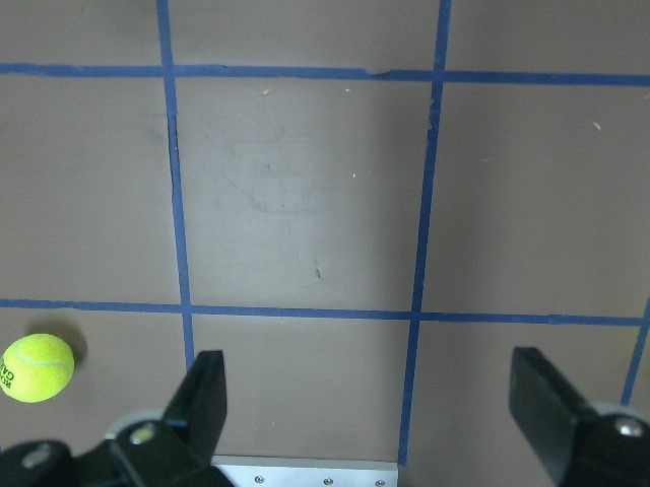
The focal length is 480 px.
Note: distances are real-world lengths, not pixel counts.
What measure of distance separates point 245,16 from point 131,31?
10.1 cm

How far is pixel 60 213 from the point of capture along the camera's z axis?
0.466 m

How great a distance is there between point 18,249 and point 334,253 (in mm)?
319

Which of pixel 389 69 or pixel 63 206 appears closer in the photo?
pixel 389 69

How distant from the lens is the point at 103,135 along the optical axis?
44.0 centimetres

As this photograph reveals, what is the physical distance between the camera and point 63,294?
49.4 cm

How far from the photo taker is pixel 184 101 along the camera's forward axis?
16.92 inches

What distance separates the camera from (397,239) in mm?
469

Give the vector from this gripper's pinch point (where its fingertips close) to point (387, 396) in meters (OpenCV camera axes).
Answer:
(0.049, 0.134, 0.370)

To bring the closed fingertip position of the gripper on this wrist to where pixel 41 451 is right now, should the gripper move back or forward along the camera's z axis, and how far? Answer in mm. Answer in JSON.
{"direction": "back", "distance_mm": 67}

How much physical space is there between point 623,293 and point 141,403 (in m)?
0.532

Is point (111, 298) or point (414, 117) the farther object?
point (111, 298)

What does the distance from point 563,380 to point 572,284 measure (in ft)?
1.330

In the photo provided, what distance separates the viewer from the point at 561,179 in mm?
447

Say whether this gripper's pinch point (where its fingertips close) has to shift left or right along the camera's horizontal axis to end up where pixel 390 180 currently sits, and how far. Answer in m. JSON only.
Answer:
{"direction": "right", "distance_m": 0.043}

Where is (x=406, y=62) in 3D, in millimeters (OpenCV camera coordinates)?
(64, -157, 416)

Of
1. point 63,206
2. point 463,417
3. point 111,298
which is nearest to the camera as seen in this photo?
point 63,206

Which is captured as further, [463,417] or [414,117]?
[463,417]

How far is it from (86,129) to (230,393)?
310mm

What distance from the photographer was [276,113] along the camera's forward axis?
43.2cm

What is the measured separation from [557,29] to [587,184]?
0.468 ft

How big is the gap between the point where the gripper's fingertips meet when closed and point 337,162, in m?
0.308

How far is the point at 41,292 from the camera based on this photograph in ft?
1.620

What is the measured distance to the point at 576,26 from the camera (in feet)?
1.326

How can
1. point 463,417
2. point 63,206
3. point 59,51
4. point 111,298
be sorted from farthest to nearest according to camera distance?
point 463,417
point 111,298
point 63,206
point 59,51

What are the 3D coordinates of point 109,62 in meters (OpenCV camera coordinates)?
(-0.198, -0.159, 0.419)

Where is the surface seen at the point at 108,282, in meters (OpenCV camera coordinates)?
(-0.232, 0.042, 0.489)
